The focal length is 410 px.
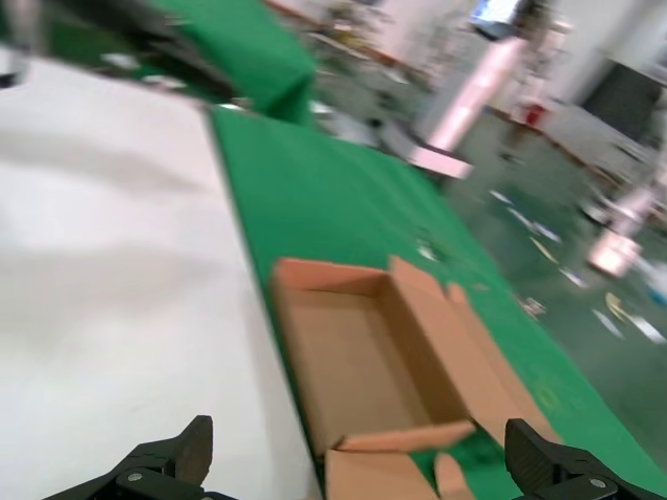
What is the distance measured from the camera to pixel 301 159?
34.86 inches

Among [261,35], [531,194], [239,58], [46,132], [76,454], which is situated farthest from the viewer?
[531,194]

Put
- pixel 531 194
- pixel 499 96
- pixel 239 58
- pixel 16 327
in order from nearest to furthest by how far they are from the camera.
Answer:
pixel 16 327, pixel 239 58, pixel 531 194, pixel 499 96

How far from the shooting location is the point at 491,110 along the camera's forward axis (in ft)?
21.96

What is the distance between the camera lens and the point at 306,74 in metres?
1.50

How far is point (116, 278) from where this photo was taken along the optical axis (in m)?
0.44

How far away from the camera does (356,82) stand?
4.93 meters

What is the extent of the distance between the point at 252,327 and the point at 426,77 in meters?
6.43

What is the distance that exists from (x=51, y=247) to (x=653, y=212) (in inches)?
252.40

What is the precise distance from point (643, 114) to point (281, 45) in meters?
5.98

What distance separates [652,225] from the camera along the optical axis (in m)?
5.18

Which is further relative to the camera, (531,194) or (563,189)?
(563,189)

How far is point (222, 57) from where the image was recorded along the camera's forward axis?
1363mm

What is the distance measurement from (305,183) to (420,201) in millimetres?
342

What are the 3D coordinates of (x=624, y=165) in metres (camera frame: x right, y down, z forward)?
(4.047, -1.182, 5.645)

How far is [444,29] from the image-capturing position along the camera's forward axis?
19.014 feet

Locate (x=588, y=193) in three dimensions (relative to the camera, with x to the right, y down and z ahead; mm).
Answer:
(3470, -770, 5528)

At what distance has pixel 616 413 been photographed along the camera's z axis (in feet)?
7.09

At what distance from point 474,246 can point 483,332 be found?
311mm

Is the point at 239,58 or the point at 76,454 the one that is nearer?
the point at 76,454

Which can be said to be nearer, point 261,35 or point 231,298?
point 231,298

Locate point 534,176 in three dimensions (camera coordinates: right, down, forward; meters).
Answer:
(2.712, -0.992, 5.516)

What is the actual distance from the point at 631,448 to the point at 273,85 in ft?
4.66
